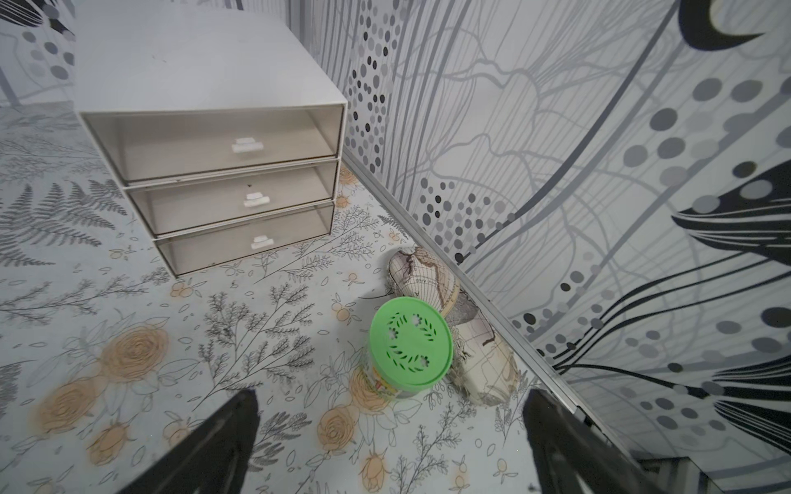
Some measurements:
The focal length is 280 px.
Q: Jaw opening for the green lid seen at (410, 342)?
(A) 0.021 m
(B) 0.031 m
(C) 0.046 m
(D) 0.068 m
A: (D) 0.068 m
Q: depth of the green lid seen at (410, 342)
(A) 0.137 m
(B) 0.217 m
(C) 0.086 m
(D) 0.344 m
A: (B) 0.217 m
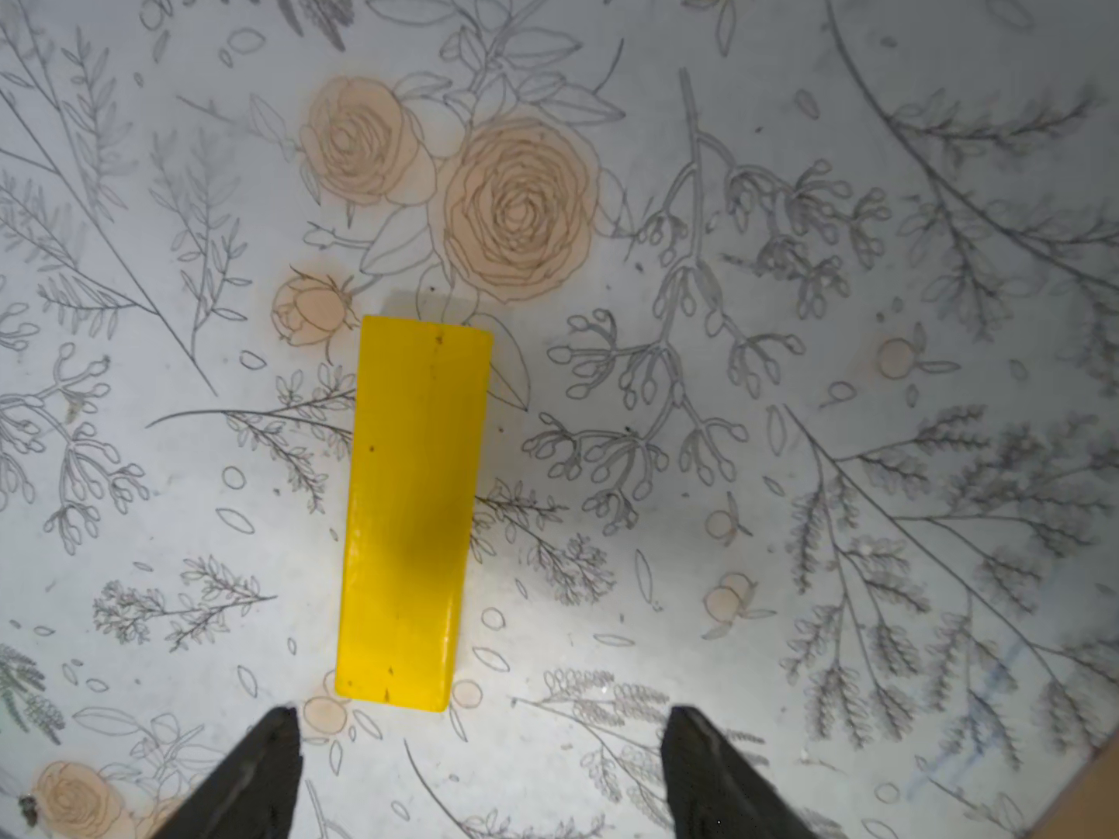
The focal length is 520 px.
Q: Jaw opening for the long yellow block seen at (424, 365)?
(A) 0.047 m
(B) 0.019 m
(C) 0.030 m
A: (C) 0.030 m
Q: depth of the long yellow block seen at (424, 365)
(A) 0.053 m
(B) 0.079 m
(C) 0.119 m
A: (C) 0.119 m
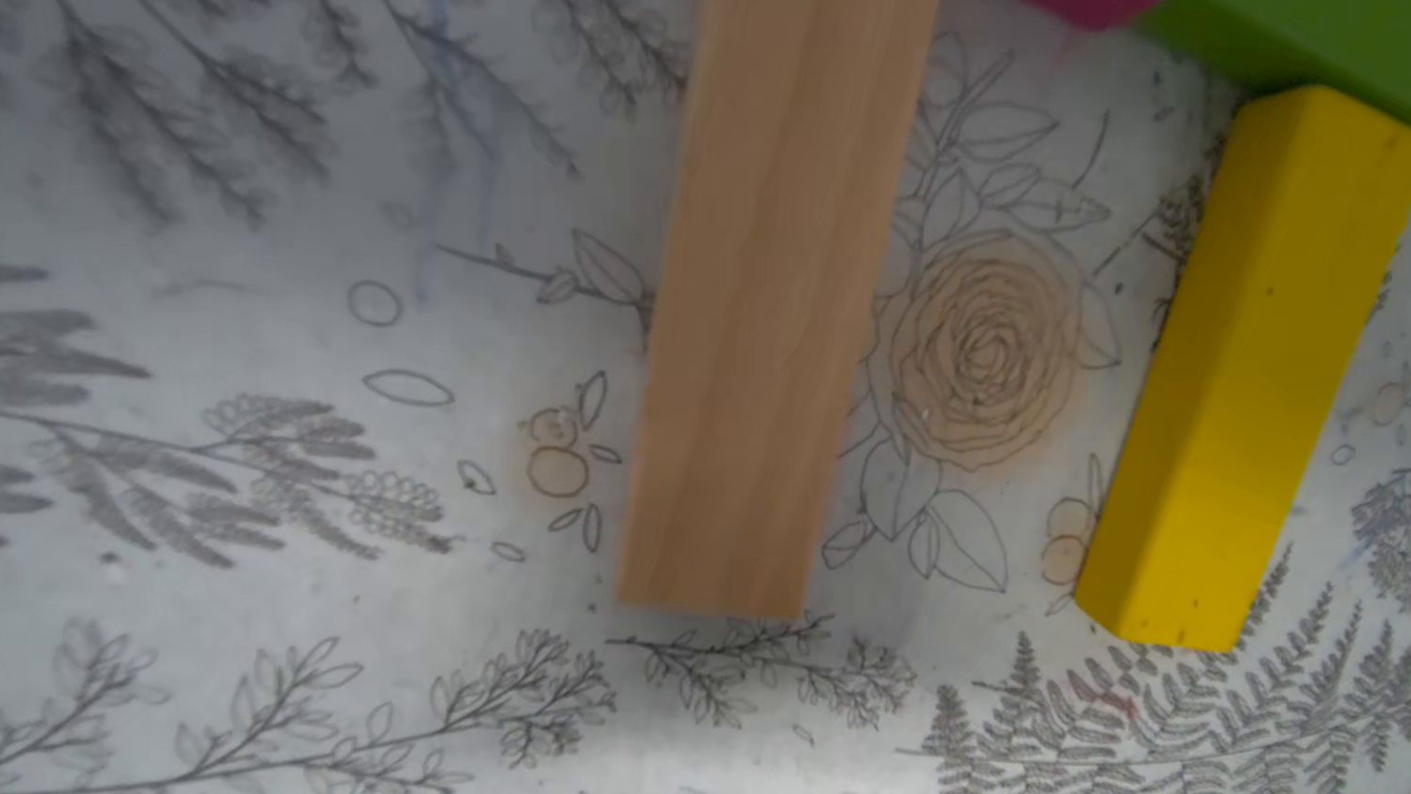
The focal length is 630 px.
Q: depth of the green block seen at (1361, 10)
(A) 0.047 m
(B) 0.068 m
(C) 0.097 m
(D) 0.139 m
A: (C) 0.097 m
